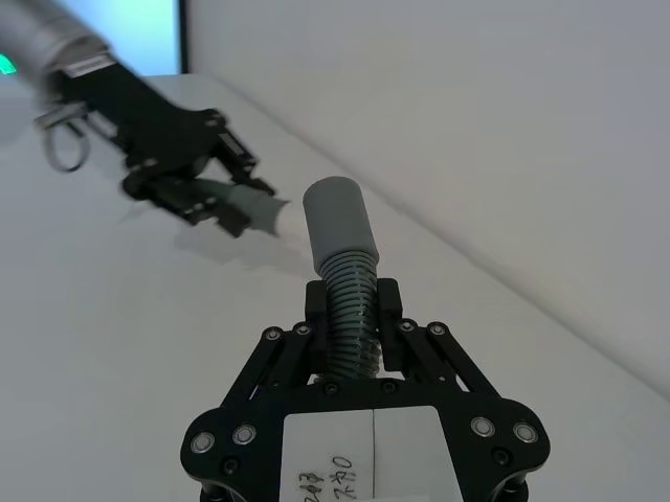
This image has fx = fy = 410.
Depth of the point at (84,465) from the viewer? ~226 mm
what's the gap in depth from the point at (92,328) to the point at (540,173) ~57 mm
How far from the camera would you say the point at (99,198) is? ~394 mm
